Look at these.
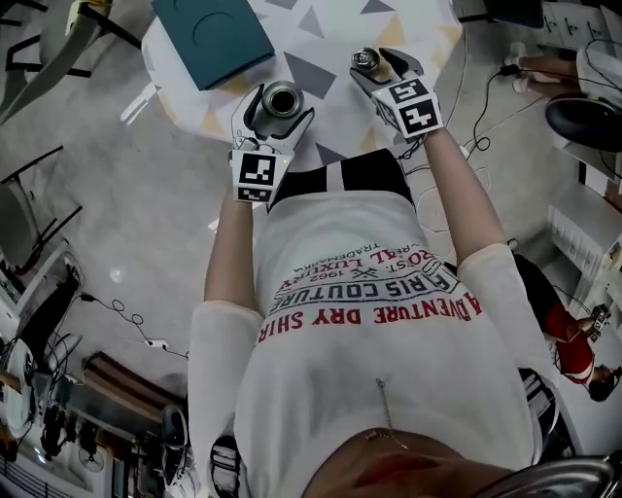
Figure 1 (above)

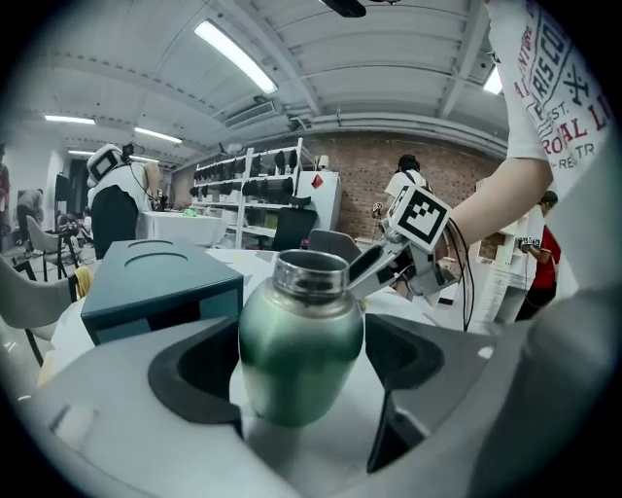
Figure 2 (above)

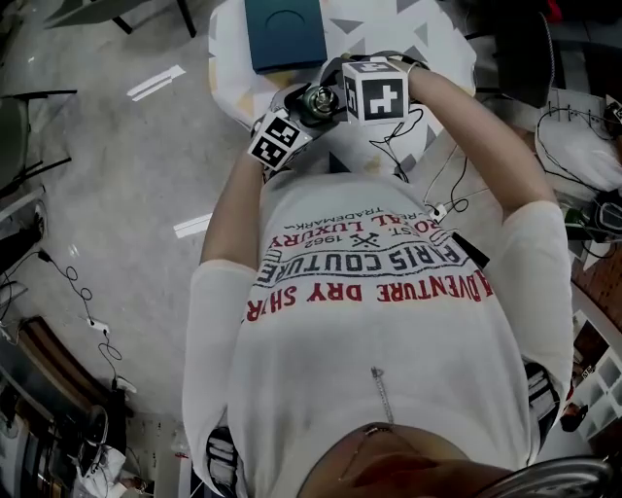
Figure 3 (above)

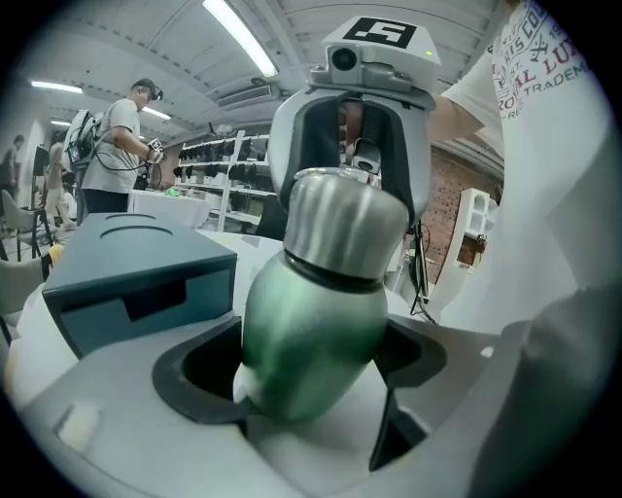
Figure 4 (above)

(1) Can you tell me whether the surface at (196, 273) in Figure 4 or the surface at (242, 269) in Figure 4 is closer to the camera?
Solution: The surface at (196, 273) in Figure 4
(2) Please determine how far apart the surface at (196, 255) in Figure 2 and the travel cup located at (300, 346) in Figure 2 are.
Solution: 208 mm
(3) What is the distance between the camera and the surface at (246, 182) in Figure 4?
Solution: 2086 mm
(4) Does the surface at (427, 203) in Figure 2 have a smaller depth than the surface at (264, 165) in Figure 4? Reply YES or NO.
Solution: YES
